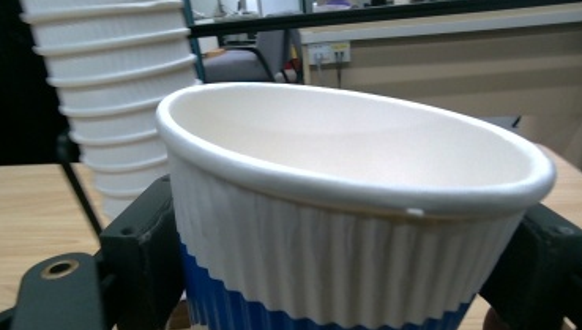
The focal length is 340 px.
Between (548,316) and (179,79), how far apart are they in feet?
0.608

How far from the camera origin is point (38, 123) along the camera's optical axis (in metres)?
1.263

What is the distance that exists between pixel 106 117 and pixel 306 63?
134.5 centimetres

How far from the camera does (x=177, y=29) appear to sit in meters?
0.187

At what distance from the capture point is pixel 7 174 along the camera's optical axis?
0.510 metres

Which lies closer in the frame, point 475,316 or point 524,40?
point 475,316

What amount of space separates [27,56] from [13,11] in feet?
0.450

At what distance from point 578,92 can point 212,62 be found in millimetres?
2615

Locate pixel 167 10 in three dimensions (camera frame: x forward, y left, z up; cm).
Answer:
(18.0, 6.4, 8.1)

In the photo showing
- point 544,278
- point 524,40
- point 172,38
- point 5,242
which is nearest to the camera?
point 544,278

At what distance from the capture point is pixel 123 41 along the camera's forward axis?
0.166 meters

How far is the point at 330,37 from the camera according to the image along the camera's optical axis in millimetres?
1398

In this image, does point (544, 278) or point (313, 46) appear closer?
point (544, 278)

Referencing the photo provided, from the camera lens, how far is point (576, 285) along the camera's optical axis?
6.2cm

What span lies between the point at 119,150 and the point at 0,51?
52.37 inches

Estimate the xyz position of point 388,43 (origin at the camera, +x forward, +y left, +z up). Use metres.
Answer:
(1.390, -0.397, 0.493)

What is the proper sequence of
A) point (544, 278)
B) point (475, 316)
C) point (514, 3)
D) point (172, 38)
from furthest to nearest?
1. point (514, 3)
2. point (475, 316)
3. point (172, 38)
4. point (544, 278)

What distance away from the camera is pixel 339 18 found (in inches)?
40.16

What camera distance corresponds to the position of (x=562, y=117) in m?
1.466

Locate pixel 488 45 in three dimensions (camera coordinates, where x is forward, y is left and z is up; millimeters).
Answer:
(1348, -782, 476)

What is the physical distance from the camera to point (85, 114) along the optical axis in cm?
17.9

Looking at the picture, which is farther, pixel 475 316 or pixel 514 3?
pixel 514 3
